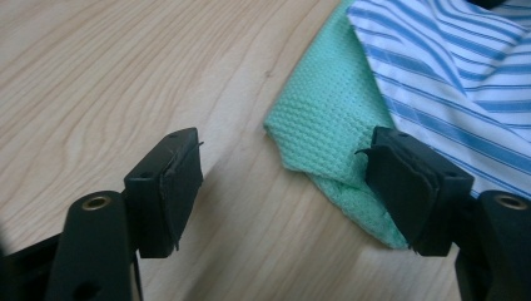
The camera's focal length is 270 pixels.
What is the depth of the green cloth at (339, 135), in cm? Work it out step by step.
Physical size ≈ 4.3 cm
Endpoints: (280, 154), (390, 119)
Apparent size = √((390 - 280)² + (154 - 119)²) = 115 px
Distance from the camera = focal length · physical size / apparent size = 270 · 4.3 / 115 = 10.1 cm
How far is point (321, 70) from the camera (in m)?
0.10
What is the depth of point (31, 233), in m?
0.10
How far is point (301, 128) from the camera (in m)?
0.10
